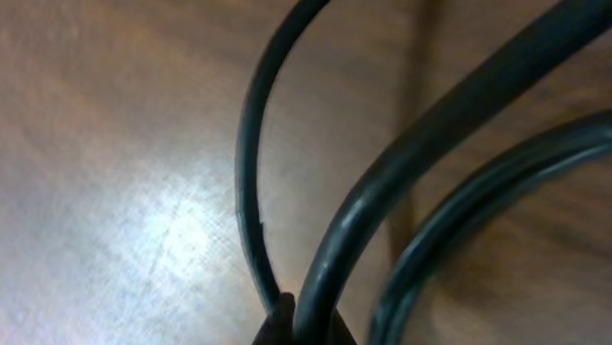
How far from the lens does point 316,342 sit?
7.2 centimetres

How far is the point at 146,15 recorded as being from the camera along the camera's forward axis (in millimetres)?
161

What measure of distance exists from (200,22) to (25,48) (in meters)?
0.13

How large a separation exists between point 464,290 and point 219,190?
0.09 metres

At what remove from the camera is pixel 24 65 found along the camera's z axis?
21.1cm

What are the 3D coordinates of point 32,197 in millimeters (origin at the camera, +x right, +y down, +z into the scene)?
(-154, 14, 215)

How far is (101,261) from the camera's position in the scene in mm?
186

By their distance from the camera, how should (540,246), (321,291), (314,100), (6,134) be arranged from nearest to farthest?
(321,291), (540,246), (314,100), (6,134)

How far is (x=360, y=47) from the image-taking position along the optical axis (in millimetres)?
116

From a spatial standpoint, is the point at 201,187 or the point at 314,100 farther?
the point at 201,187

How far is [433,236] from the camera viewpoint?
0.10 m

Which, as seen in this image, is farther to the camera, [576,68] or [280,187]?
[280,187]

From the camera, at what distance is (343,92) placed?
0.12 meters

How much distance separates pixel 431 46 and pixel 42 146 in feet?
0.67

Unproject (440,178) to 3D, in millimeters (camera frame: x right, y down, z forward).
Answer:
(37, 2, 105)

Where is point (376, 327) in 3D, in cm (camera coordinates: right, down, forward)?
(2.1, 4.7, 11.4)

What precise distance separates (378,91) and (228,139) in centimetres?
5.9

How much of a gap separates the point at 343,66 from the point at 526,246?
72mm

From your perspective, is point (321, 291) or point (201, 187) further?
point (201, 187)

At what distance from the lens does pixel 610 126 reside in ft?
0.27

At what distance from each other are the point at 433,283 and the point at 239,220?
6.8 cm

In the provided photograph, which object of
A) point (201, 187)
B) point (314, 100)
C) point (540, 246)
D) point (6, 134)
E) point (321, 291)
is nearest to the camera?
point (321, 291)

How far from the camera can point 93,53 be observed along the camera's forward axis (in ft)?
0.59
